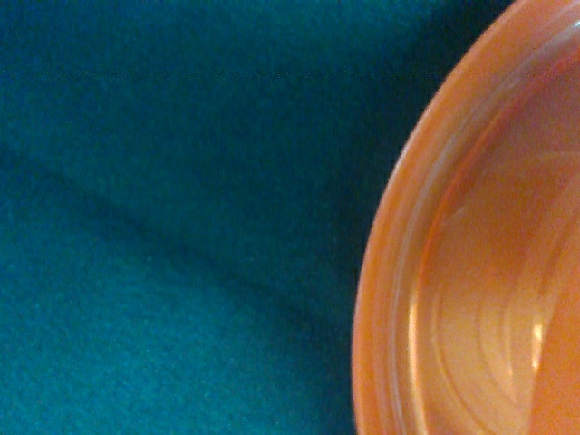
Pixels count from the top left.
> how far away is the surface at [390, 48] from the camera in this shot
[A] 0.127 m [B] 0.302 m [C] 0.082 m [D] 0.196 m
A
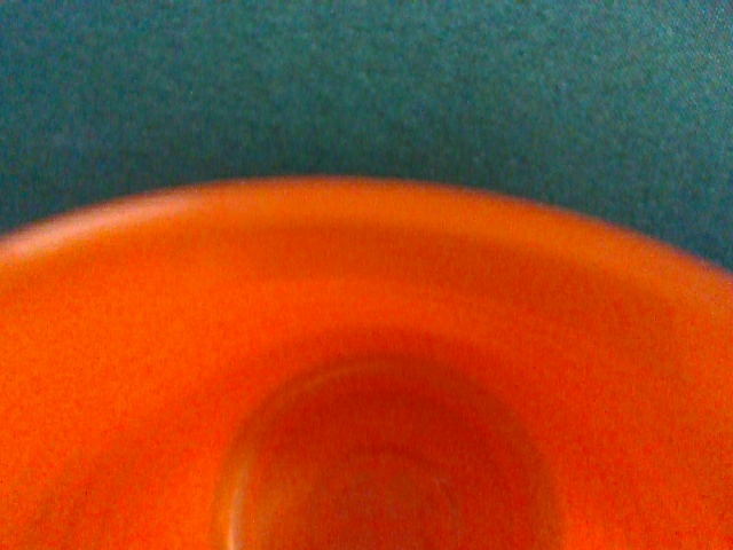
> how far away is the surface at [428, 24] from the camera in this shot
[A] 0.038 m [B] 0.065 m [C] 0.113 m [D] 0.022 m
C
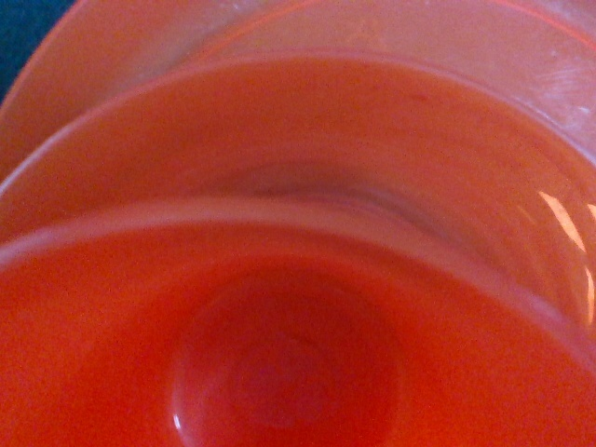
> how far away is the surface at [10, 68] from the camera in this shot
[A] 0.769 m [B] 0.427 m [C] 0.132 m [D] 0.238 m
C
